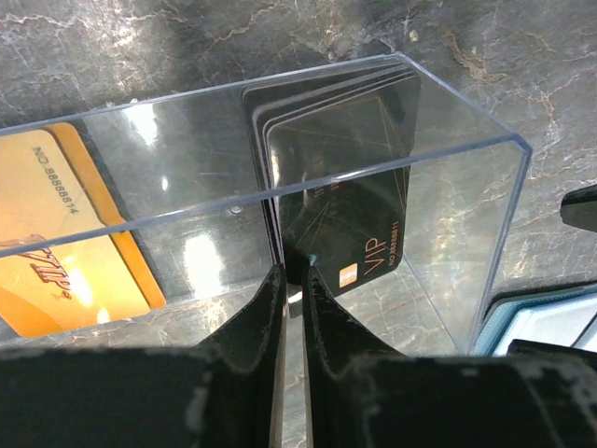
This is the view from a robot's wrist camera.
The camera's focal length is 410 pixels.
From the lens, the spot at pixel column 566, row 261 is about twenty-two centimetres away.
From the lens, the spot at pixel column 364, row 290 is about twenty centimetres away.
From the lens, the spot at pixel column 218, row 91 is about thirteen centimetres away.
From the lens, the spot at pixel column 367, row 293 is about twenty centimetres away.
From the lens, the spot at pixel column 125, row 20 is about eleven centimetres away.
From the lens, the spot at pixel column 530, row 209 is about nineteen centimetres away.
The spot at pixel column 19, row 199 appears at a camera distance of thirteen centimetres.
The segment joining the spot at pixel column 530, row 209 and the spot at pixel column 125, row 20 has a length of eighteen centimetres.
